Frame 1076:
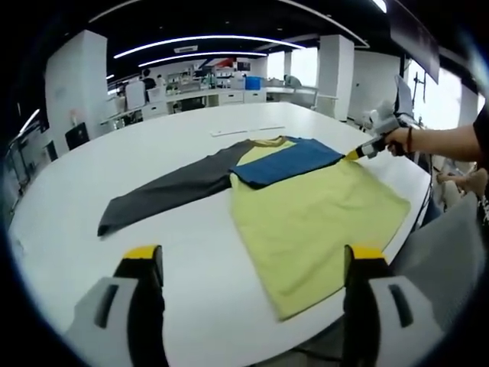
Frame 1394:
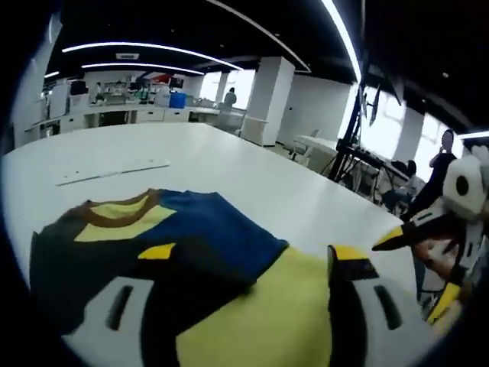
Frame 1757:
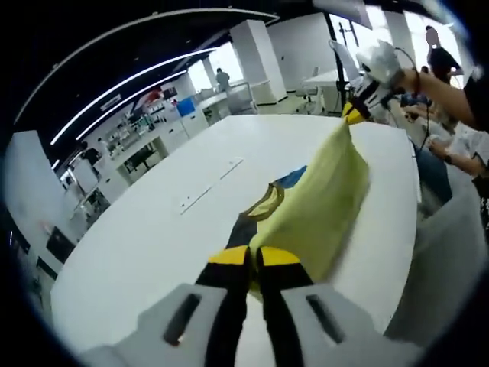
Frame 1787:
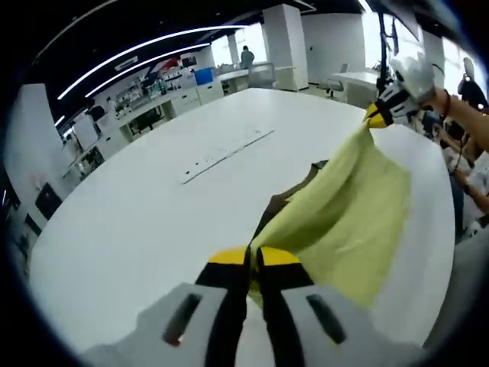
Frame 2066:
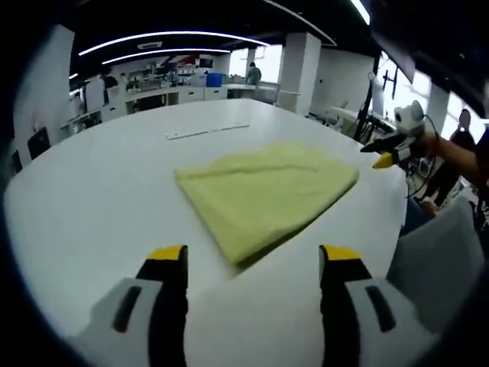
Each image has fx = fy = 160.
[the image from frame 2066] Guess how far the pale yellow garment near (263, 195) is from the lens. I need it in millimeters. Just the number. 274
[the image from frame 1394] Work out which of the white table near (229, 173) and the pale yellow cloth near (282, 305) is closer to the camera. pale yellow cloth
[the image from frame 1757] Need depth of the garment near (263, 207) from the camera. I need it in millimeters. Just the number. 379
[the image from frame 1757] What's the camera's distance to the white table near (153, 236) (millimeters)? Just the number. 413
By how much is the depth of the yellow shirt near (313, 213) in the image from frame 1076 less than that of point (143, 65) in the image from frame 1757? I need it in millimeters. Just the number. 2705
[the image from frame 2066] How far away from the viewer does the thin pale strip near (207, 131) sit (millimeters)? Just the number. 499
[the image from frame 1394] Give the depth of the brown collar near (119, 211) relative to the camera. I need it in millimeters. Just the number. 165
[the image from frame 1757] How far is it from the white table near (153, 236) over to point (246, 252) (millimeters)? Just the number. 453
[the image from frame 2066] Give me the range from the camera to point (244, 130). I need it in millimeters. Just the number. 533
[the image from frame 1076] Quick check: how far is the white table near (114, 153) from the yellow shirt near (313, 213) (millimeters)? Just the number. 717
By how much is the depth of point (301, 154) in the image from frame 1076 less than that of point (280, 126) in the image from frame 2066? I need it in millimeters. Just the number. 204
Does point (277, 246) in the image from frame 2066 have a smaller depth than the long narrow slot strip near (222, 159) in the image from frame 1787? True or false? true
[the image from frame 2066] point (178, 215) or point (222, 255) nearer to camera point (222, 255)
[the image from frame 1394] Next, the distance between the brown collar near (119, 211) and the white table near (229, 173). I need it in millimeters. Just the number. 261
